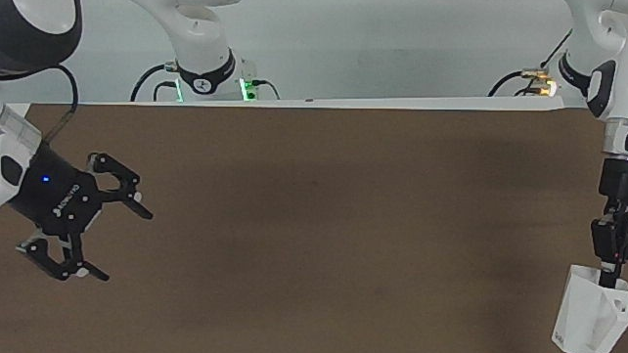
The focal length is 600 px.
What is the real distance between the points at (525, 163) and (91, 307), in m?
0.81
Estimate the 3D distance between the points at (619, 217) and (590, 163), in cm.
40.6
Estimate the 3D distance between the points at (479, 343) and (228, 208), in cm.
50.6
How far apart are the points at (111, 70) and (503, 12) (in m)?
1.24
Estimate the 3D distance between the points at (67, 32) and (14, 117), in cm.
11.0
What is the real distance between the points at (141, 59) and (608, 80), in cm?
152.9
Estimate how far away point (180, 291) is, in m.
0.99
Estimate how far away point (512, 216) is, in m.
1.09
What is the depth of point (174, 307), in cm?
97.3
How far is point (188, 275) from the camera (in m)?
1.01
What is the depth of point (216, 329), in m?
0.95
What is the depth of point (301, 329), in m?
0.95
